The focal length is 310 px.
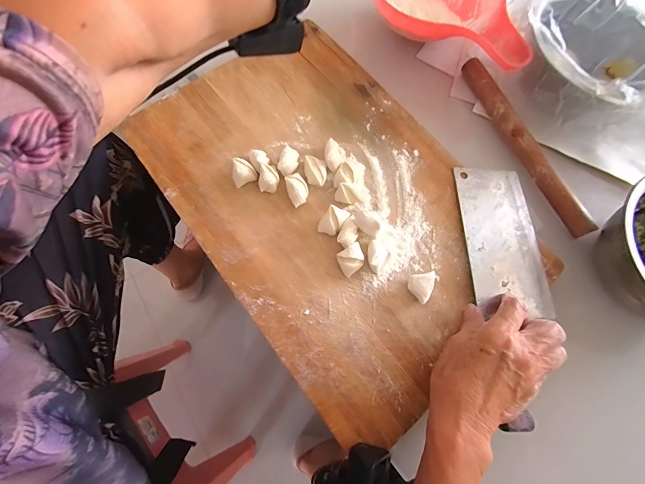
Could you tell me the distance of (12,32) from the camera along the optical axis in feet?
0.427

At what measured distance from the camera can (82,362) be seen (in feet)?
1.143

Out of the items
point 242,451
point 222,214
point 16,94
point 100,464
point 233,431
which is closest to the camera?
point 16,94

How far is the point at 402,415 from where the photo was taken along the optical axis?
29.4 cm

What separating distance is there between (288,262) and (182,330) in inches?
21.54

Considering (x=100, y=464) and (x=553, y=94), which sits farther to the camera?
(x=553, y=94)

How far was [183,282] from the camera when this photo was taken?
696 mm

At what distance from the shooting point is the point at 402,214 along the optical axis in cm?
35.5

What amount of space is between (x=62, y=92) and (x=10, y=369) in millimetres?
123

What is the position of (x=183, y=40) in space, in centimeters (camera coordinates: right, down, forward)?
(-9.2, -13.3, 20.1)

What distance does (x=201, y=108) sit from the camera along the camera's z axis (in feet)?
1.271

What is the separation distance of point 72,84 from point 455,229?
1.139 ft

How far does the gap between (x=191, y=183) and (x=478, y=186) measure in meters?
0.340

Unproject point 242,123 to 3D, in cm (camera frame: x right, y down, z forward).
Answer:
(-10.1, -14.9, 38.4)

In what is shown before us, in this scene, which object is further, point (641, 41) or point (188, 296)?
point (188, 296)

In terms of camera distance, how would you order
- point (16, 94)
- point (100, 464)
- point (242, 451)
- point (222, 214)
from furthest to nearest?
point (242, 451)
point (222, 214)
point (100, 464)
point (16, 94)

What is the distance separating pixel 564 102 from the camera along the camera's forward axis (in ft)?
1.206

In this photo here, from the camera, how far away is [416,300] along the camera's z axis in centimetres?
32.3

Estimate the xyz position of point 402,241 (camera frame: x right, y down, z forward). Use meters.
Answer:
(0.089, 0.000, 0.342)

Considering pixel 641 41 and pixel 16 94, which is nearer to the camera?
pixel 16 94

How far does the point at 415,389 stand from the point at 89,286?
1.250 feet

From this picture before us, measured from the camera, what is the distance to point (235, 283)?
32.5 centimetres

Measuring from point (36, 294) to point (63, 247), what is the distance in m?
0.055
